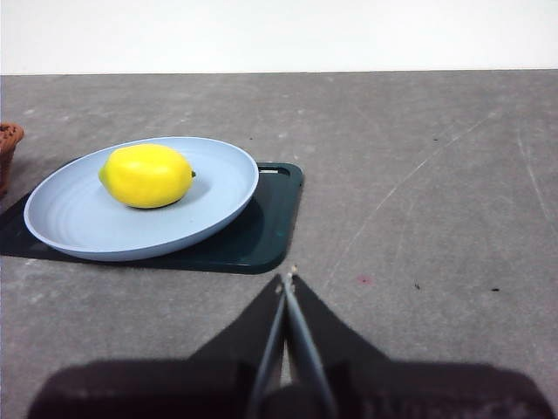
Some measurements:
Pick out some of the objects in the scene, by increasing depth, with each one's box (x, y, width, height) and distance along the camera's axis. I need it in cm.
1. black tray: [0, 162, 303, 112]; 32.2 cm
2. yellow lemon: [99, 143, 96, 66]; 33.0 cm
3. light blue plate: [24, 137, 235, 124]; 35.2 cm
4. brown wicker basket: [0, 122, 24, 75]; 38.7 cm

